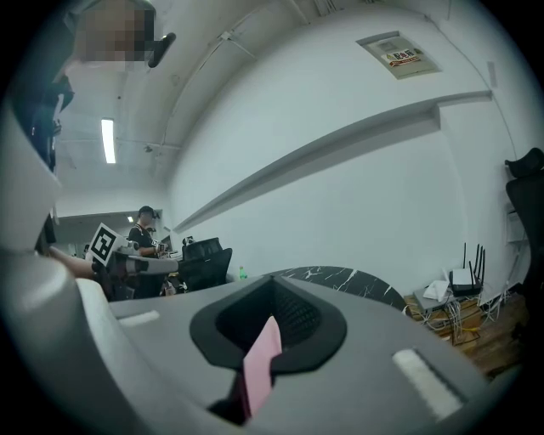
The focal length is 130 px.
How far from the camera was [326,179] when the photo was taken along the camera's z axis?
0.87 meters

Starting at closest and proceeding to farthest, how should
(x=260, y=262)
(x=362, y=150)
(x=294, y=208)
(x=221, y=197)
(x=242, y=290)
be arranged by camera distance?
(x=242, y=290) → (x=362, y=150) → (x=294, y=208) → (x=260, y=262) → (x=221, y=197)

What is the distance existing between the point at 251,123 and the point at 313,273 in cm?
130.4

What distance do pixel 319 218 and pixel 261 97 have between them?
1.22 metres

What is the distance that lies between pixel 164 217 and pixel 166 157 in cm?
164.0

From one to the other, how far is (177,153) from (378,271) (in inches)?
151.02

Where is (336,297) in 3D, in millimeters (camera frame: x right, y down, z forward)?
(37, 51, 65)

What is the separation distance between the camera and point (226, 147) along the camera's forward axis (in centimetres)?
127.2

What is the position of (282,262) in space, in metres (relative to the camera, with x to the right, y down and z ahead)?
(0.064, 0.448, 1.125)

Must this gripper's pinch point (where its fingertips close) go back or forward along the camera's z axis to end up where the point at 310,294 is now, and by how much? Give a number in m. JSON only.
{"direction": "back", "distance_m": 0.032}

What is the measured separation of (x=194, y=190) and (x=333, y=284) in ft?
7.08

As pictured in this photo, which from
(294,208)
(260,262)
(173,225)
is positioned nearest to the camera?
(294,208)

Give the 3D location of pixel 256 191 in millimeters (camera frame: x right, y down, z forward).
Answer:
(-194, -226, 1263)

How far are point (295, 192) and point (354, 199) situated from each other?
0.45 meters

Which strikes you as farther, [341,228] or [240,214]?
[240,214]

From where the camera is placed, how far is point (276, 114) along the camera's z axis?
2.885 ft

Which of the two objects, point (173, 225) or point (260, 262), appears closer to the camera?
point (260, 262)

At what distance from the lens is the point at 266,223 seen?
1204mm

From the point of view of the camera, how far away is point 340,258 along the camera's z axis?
2.768ft

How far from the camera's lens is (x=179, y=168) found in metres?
2.26

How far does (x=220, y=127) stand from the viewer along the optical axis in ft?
4.37

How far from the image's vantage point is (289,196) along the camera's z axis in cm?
105.1

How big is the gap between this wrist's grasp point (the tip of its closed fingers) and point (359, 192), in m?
0.88

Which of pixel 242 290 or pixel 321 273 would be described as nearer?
pixel 242 290

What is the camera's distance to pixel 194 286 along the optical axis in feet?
3.17

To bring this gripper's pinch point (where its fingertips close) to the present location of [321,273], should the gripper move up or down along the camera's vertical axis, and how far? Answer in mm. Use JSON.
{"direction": "down", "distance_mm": 247}

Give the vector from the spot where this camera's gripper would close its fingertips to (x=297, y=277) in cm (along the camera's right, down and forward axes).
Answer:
(12.4, 27.9, 51.8)
